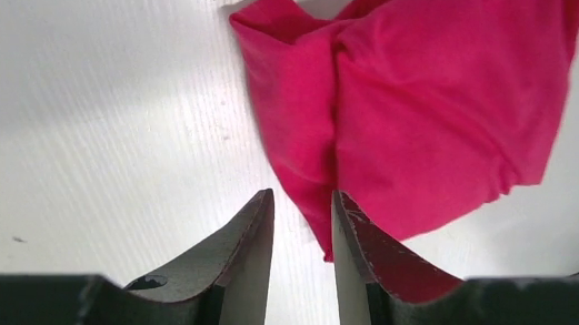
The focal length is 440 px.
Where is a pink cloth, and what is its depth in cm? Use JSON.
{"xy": [418, 102], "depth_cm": 25.3}
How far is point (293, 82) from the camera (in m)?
0.22
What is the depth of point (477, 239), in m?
0.42
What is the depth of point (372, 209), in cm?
28.0
